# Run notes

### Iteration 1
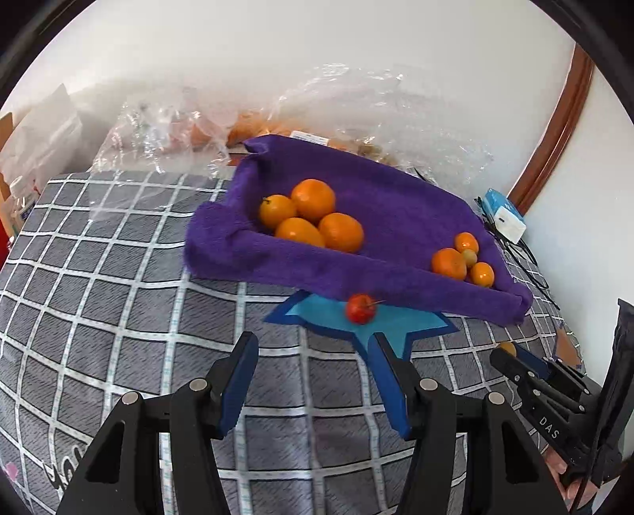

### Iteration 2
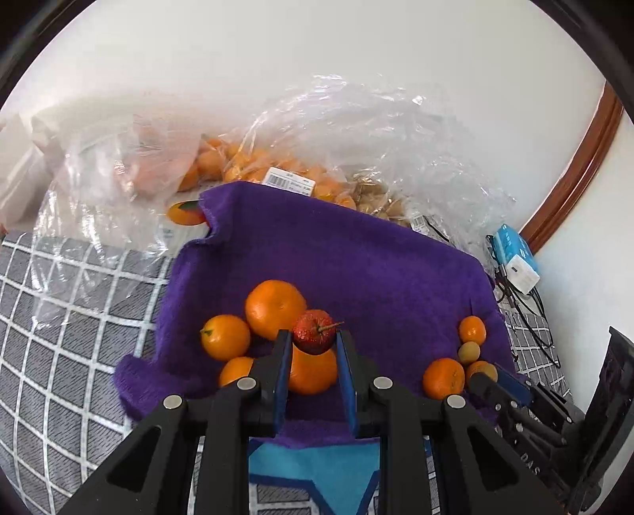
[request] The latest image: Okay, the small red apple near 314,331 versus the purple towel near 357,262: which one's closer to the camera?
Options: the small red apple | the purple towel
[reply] the small red apple
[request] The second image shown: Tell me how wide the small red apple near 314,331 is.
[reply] 2.0 centimetres
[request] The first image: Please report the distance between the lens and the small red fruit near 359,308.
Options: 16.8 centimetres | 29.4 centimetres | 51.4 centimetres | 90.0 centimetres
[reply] 16.8 centimetres
